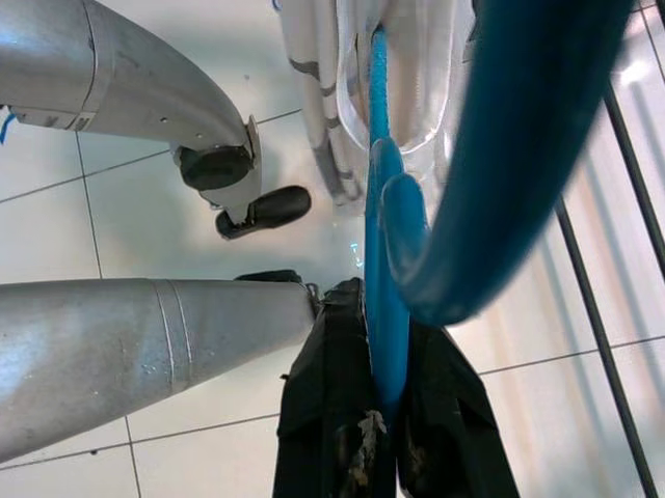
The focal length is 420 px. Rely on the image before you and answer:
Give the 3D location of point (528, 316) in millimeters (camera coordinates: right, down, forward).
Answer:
(324, 120, 692)

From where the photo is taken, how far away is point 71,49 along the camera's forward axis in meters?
0.262

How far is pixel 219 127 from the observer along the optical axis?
0.405 meters

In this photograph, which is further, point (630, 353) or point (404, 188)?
point (630, 353)

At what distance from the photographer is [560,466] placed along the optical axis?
668mm

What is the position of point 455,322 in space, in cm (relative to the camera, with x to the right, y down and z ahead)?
(1.8, 1.2, 6.3)

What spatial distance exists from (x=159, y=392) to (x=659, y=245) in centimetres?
75.2

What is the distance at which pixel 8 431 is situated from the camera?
187 millimetres

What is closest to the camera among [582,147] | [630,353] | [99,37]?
[582,147]

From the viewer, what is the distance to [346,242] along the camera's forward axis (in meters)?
0.735

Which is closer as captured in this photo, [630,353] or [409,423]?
[409,423]

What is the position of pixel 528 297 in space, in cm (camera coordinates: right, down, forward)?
(32.5, 8.8, 69.4)

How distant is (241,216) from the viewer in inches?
27.00

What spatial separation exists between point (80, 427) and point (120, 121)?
0.730 ft

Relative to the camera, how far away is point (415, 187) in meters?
0.074

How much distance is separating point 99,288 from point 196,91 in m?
0.208

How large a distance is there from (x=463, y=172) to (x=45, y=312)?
22.1cm

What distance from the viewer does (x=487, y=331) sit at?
70.1 centimetres

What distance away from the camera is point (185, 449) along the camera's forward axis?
2.529 feet

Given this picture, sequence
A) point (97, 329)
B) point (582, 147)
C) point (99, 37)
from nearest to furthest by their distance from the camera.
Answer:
1. point (582, 147)
2. point (97, 329)
3. point (99, 37)

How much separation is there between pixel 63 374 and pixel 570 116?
230 millimetres

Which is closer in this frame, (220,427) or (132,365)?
(132,365)
